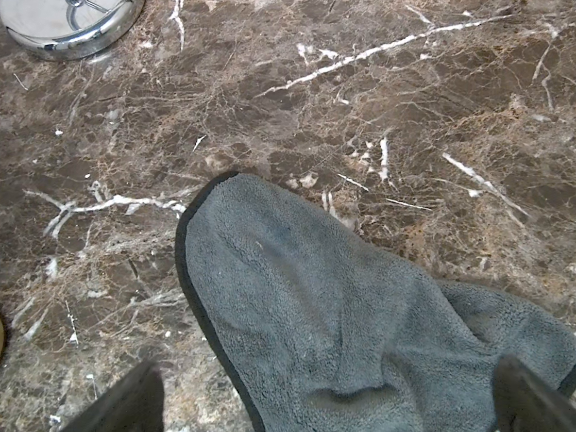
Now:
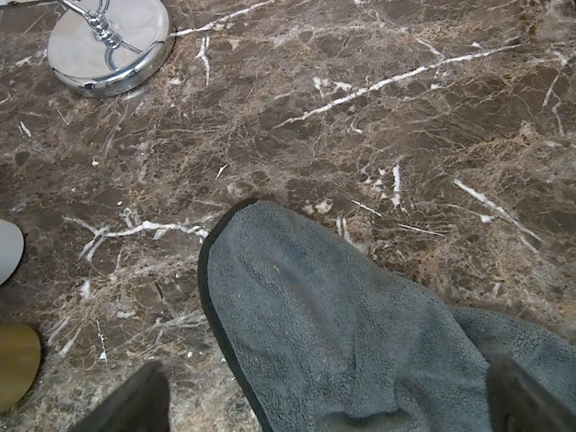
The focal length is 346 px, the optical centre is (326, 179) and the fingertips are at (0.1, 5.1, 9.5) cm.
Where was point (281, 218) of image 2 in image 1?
[264, 192]
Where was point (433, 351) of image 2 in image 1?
[420, 326]
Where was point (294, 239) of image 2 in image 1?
[277, 214]
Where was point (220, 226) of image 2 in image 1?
[199, 200]
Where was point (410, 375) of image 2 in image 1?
[396, 350]
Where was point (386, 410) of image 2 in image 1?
[373, 385]
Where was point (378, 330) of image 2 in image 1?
[365, 306]
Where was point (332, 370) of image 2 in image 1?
[318, 347]
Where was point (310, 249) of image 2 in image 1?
[294, 224]
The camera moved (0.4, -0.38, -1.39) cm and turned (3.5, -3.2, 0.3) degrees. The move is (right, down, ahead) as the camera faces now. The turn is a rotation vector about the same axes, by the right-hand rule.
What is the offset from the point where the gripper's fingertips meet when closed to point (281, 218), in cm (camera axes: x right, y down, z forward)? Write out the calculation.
In image 1: (264, 192)
Lens distortion: small
With the camera's turn undone = (264, 192) rotated by (-3.5, 3.2, -0.3) degrees = (284, 213)
Parallax in y = 213 - 218 = -5 px, too small to triangulate
Depth: about 30.2 cm
Right of the camera: about -3.9 cm
Down from the camera: about 3.2 cm
Offset = (right, down, depth) - fingertips = (-3.9, 3.2, 30.2) - (0.1, 5.1, 9.5) = (-4.0, -1.9, 20.7) cm
Between the fingers? no
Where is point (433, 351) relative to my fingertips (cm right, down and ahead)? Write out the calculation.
In image 1: (420, 326)
Lens distortion: small
With the camera's turn undone = (420, 326) rotated by (-3.5, 3.2, -0.3) degrees = (445, 354)
Parallax in x = 445 - 433 = 12 px
Pixels from centre = 445 - 326 = 119 px
Depth = (focal length * move right - pixels from centre * move ahead) / parallax = (346 * 0.4 - 119 * (-1.39)) / 12 = (138.4 - (-165.41)) / 12 = 303.81 / 12 = 25.3 cm
Right of the camera: about 7.8 cm
Down from the camera: about 11.7 cm
Offset = (right, down, depth) - fingertips = (7.8, 11.7, 25.3) - (0.1, 5.1, 9.5) = (7.7, 6.6, 15.8) cm
Between the fingers? no
